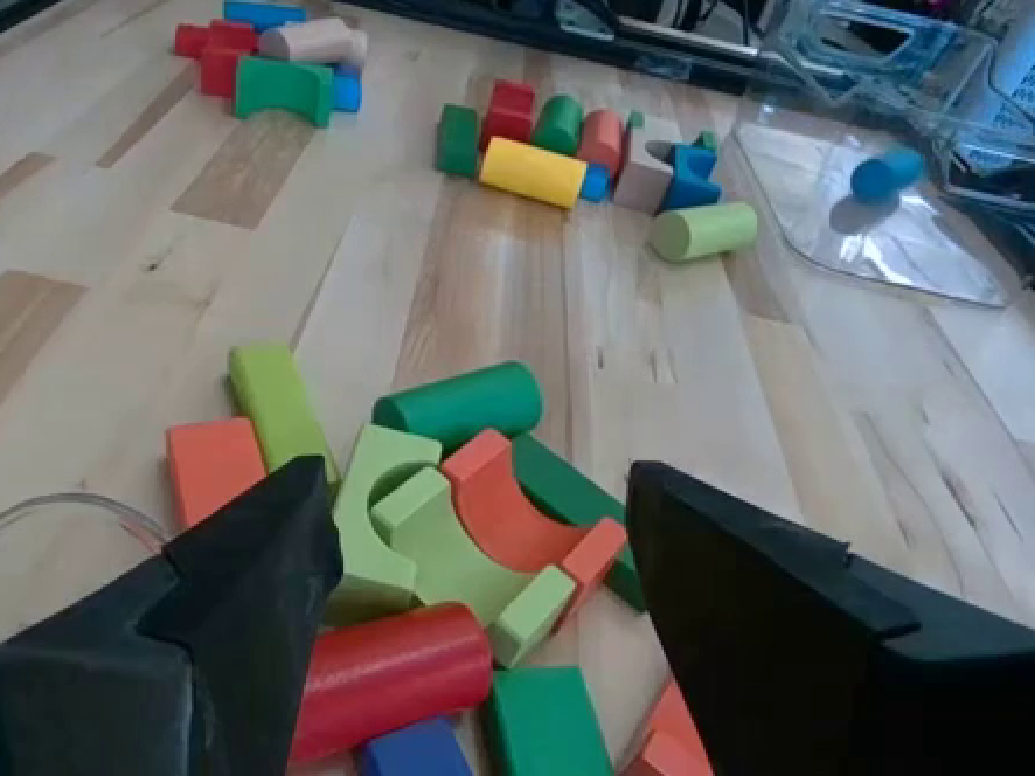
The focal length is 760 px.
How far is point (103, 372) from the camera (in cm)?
29.6
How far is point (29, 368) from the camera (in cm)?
29.1
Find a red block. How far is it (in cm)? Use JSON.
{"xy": [510, 106], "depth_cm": 47.6}
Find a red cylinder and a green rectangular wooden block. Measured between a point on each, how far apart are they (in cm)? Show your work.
Red cylinder: pixel (403, 669), depth: about 20.0 cm
Green rectangular wooden block: pixel (543, 728), depth: about 20.6 cm
Gap in the image plane: about 4.2 cm
Depth gap = 20.6 - 20.0 = 0.6 cm
Straight-line distance = sqrt(gap in the image plane^2 + depth gap^2) = sqrt(4.2^2 + 0.6^2) = 4.2 cm
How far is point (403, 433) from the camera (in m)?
0.26
